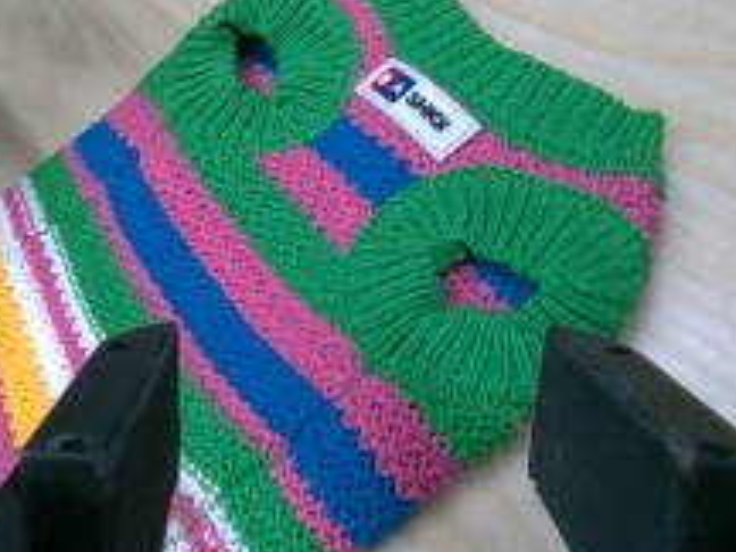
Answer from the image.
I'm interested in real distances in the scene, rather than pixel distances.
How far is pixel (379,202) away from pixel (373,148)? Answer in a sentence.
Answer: They're about 1.7 centimetres apart.
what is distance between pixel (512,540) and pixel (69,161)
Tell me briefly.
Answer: Looks like 17.1 centimetres.
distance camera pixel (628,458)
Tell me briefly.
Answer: Depth: 8.1 centimetres.
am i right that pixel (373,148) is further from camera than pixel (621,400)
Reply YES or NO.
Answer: YES.
